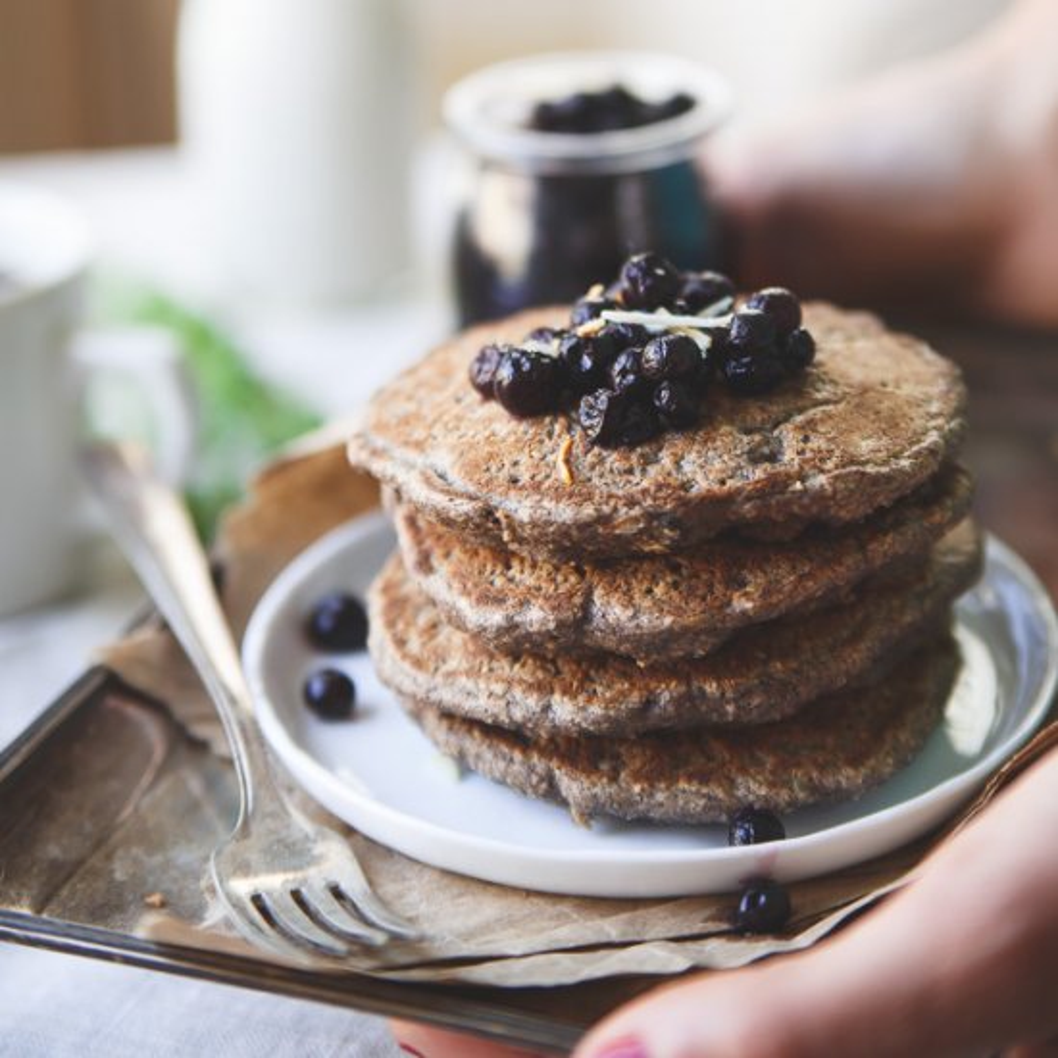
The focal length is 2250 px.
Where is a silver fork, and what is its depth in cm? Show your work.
Location: (268, 831)
Endpoints: (114, 447), (329, 955)
Size in the image = √((329 − 114)² + (955 − 447)²) = 552 px
Actual size ≈ 9.8 cm
Distance from the camera = focal length × actual size / size in the image = 2250 × 9.8 / 552 = 39.9 cm
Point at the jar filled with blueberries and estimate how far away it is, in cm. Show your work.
Location: (579, 174)
Endpoints: (453, 260), (720, 77)
Size in the image = √((720 − 453)² + (260 − 77)²) = 324 px
Actual size ≈ 7.8 cm
Distance from the camera = focal length × actual size / size in the image = 2250 × 7.8 / 324 = 54.2 cm
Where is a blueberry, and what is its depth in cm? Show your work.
Location: (528, 381)
Endpoints: (501, 362), (556, 404)
Size in the image = √((556 − 501)² + (404 − 362)²) = 69 px
Actual size ≈ 1.2 cm
Distance from the camera = focal length × actual size / size in the image = 2250 × 1.2 / 69 = 39.1 cm
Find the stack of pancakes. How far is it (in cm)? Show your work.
Location: (680, 581)
Endpoints: (374, 599), (980, 558)
Size in the image = √((980 − 374)² + (599 − 558)²) = 607 px
Actual size ≈ 10.5 cm
Distance from the camera = focal length × actual size / size in the image = 2250 × 10.5 / 607 = 38.9 cm
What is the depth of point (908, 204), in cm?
59.5
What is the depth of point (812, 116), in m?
0.606
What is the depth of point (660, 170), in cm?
53.5
